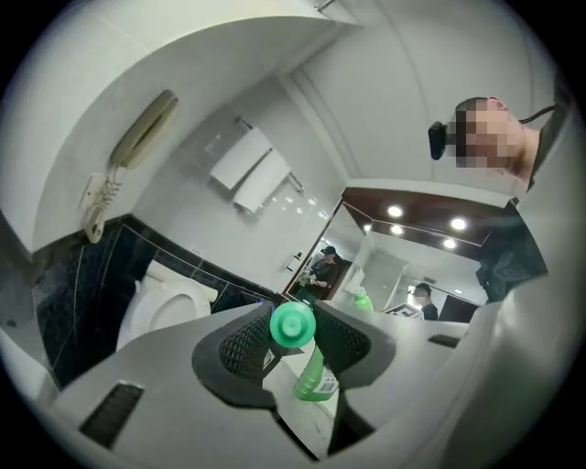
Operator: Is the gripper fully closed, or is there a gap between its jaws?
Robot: There is a gap between its jaws
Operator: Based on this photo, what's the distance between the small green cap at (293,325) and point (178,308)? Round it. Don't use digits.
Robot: seventy-one centimetres
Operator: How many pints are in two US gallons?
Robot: 16 pints
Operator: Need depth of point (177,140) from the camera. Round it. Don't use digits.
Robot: forty-five centimetres
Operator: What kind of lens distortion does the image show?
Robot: Strong fisheye distortion with dark corners
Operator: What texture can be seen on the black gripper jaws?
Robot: The black jaws have a fine mesh-like texture on their inner sides.
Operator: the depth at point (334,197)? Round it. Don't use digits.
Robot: one hundred twenty-seven centimetres
